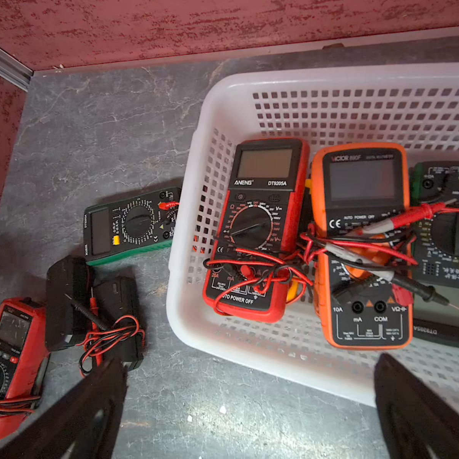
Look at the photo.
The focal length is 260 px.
Which of these two is farther away from the gripper's fingertips: the green multimeter seen at column 128, row 227 or the orange multimeter seen at column 358, row 173?

The green multimeter

is the large red multimeter seen at column 261, row 212 left of your jaws?

No

